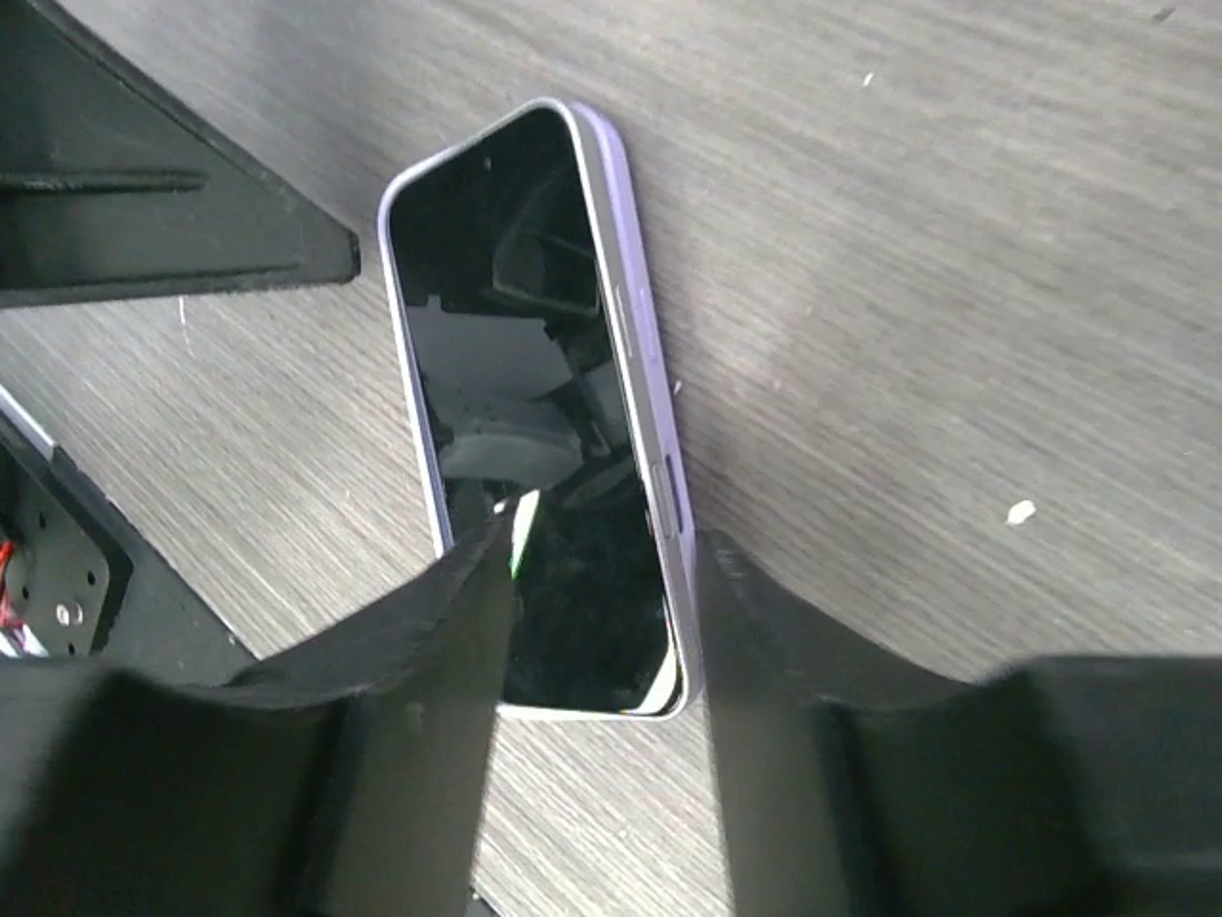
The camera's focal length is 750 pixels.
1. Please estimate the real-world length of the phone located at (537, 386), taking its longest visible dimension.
15.1cm
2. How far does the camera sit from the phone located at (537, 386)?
19.0cm
